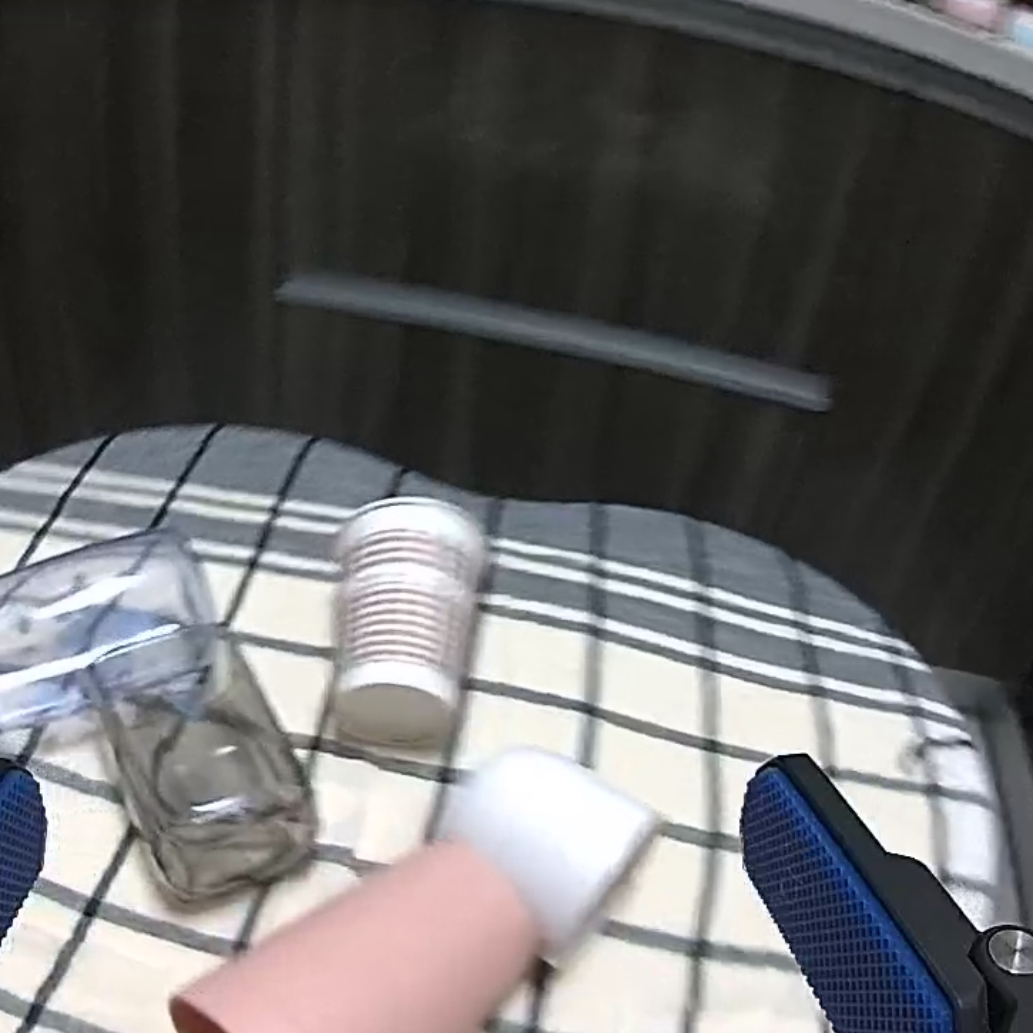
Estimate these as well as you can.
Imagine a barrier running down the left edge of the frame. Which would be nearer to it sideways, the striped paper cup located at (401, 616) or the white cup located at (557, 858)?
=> the striped paper cup
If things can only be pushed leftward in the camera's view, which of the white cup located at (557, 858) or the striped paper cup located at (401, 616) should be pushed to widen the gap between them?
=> the striped paper cup
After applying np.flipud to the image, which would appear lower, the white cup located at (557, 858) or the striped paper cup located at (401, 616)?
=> the striped paper cup
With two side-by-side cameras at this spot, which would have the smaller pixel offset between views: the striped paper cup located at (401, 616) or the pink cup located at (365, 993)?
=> the striped paper cup
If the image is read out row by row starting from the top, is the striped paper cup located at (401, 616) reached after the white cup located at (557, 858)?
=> no
